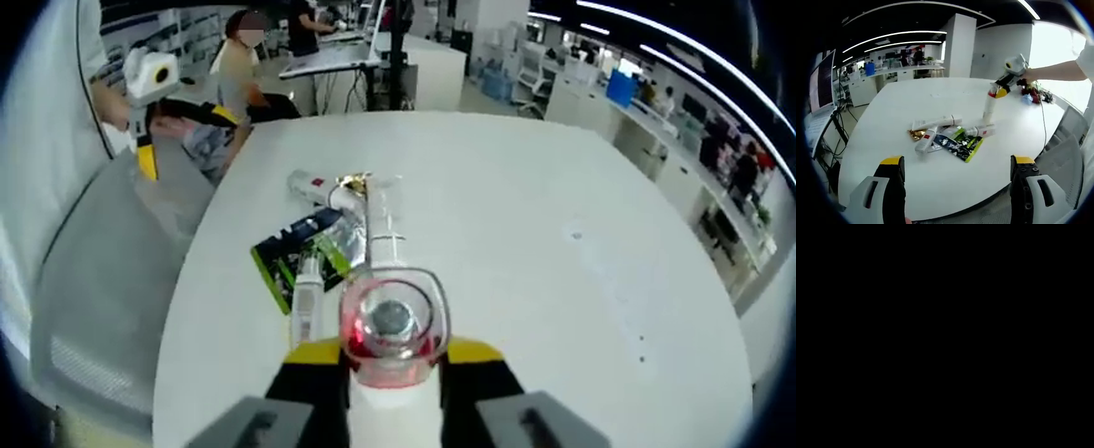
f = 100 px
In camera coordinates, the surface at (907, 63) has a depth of 344 centimeters.
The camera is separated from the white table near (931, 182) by 18 centimeters.
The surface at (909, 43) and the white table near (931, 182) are 610 centimeters apart.
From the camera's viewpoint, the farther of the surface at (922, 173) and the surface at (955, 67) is the surface at (955, 67).
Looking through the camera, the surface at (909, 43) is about 398 centimeters away.
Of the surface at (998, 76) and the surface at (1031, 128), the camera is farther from the surface at (998, 76).
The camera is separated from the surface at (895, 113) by 41 centimeters.
